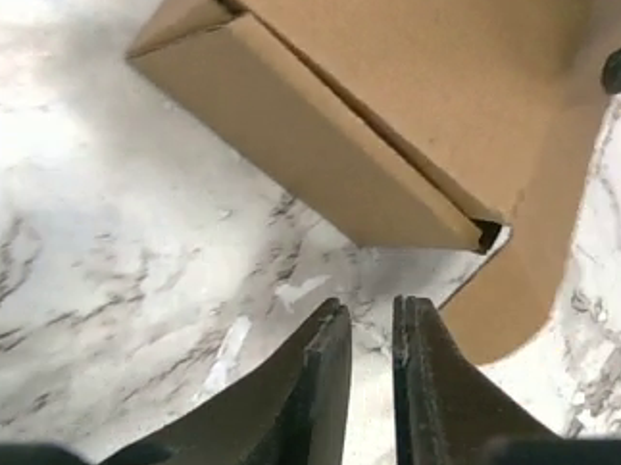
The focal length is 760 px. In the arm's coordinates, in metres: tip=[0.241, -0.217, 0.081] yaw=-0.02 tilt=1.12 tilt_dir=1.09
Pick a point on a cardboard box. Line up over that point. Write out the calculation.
Cardboard box: at (366, 27)
Where the gripper would land: (195, 300)
Gap right in the image ≈ 0.012 m
Gap up in the image ≈ 0.063 m
Image right, in the arm's axes = (cos(yaw), sin(yaw)) = (cos(-0.02), sin(-0.02)) = (1.000, -0.020)
Image up, in the arm's axes = (-sin(yaw), cos(yaw)) = (0.020, 1.000)
Move = gap right × image right + gap up × image up = 0.012 × (1.000, -0.020) + 0.063 × (0.020, 1.000) = (0.013, 0.063) m
New position = tip + move = (0.241, -0.217) + (0.013, 0.063) = (0.254, -0.154) m
Distance to move = √(0.013² + 0.063²) = 0.064 m
Lined up before moving (within 0.02 m)? 0.064 ≥ 0.02, so no
